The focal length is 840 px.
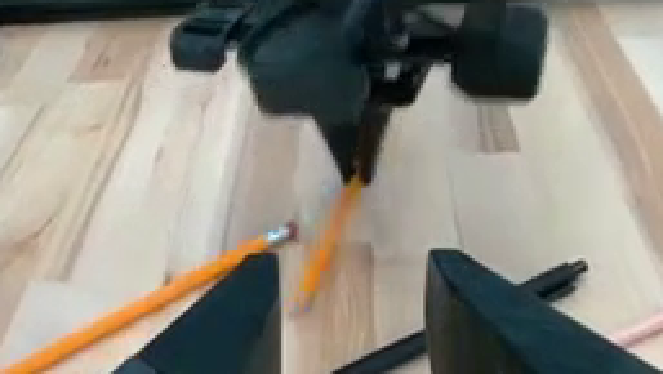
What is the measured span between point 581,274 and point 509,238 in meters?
0.041

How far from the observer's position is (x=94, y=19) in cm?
68.6

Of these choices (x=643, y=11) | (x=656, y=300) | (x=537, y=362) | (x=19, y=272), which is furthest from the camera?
(x=643, y=11)

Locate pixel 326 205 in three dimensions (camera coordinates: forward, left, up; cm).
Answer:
(46.8, 0.4, -0.9)

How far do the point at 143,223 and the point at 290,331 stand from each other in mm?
121

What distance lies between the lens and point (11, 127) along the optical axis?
1.800 ft

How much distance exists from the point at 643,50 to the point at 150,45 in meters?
0.364

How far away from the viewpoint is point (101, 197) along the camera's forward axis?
48.1 cm

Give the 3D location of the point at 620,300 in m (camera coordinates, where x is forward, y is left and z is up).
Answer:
(0.398, -0.133, -0.052)

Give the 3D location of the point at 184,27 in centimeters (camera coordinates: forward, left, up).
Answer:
(43.8, 7.9, 8.5)

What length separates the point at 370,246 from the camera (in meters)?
0.437

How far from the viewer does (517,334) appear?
8.1cm

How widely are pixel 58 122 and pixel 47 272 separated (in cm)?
15.6

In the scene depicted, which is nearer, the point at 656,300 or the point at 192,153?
the point at 656,300

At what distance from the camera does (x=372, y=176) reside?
465 mm

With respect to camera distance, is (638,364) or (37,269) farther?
(37,269)

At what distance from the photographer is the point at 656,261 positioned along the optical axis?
41.7 centimetres

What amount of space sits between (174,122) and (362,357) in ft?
0.797

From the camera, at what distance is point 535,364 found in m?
0.075

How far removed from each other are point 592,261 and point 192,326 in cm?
36.8

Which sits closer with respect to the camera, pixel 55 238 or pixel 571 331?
pixel 571 331

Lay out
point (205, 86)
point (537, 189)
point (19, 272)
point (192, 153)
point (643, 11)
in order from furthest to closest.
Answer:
1. point (643, 11)
2. point (205, 86)
3. point (192, 153)
4. point (537, 189)
5. point (19, 272)

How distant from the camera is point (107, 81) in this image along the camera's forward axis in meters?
0.598
